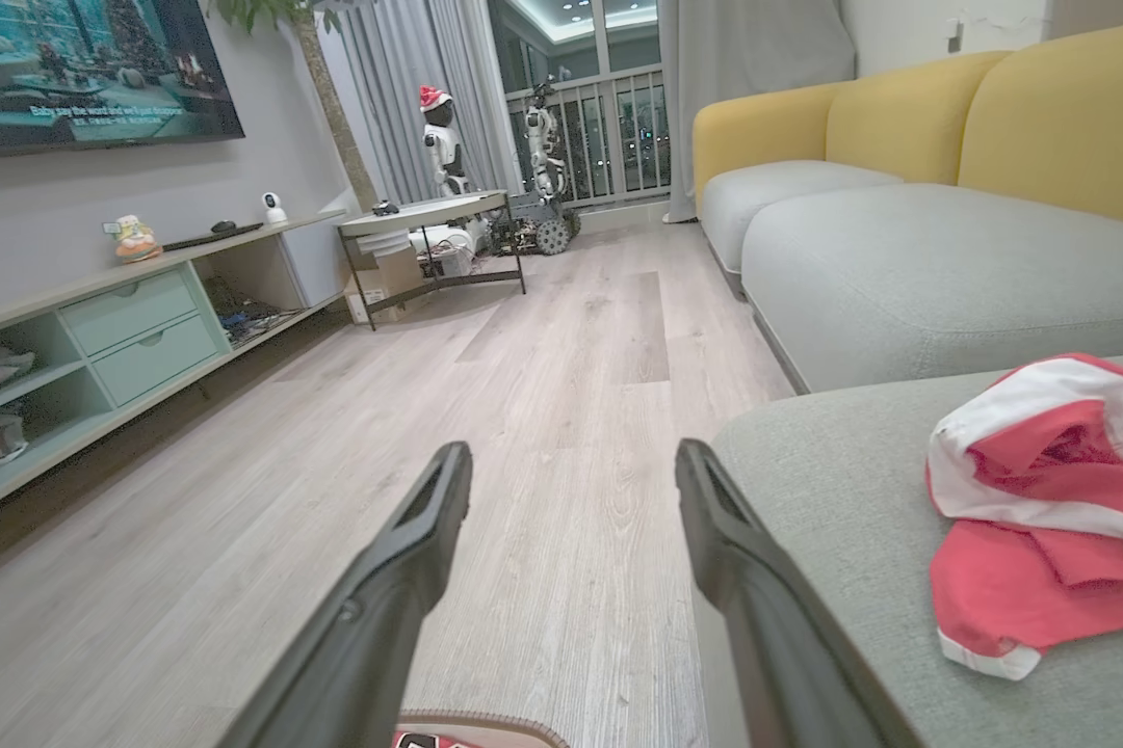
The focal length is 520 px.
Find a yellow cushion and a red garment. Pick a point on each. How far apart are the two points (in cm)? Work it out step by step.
Yellow cushion: at (1099, 136), depth ~ 95.2 cm
Red garment: at (1076, 481), depth ~ 25.3 cm
Difference in the image plane ~ 91.6 cm
Depth difference = 95.2 - 25.3 = 69.9 cm
Straight-line distance = sqrt(difference in the image plane**2 + depth difference**2) = sqrt(91.6**2 + 69.9**2) = 115.2 cm
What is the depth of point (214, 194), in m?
2.13
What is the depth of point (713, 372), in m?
1.36
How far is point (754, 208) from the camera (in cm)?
164.5
